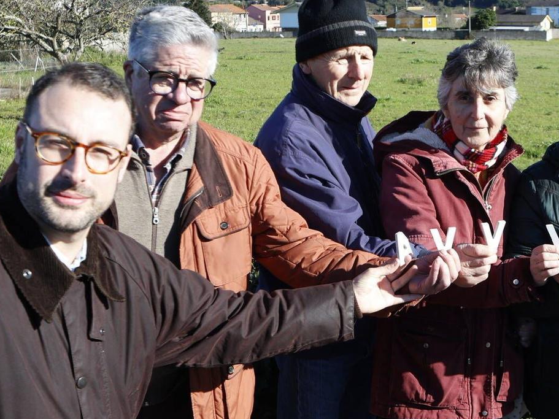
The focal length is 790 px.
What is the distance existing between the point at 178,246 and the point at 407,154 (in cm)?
94

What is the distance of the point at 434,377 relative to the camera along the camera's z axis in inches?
120

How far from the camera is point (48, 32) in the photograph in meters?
23.7

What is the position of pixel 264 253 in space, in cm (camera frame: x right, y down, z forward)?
(-5, 17, 322)

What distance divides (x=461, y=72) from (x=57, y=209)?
170cm

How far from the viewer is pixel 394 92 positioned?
23.9m

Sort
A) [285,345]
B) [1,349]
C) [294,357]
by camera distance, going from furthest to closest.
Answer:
[294,357] > [285,345] > [1,349]

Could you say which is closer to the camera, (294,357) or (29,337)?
(29,337)

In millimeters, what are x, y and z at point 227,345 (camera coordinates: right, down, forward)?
(-160, 444, 2696)

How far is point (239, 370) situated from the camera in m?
3.21

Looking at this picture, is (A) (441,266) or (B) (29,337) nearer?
(B) (29,337)

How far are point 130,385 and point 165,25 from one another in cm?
137

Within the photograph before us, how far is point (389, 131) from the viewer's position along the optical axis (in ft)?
11.0

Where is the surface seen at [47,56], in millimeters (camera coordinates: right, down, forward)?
(-9680, -6542, 35211)

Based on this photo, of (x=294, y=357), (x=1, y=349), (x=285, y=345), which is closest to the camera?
(x=1, y=349)

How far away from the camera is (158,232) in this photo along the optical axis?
9.94 feet

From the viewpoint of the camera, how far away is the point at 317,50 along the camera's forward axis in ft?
11.2

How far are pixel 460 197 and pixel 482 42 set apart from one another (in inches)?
26.1

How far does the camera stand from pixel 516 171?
326cm

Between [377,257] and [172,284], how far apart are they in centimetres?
82

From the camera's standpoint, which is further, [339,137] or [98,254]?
[339,137]

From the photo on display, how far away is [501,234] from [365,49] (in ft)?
3.47

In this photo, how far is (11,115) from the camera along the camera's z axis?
2241 centimetres
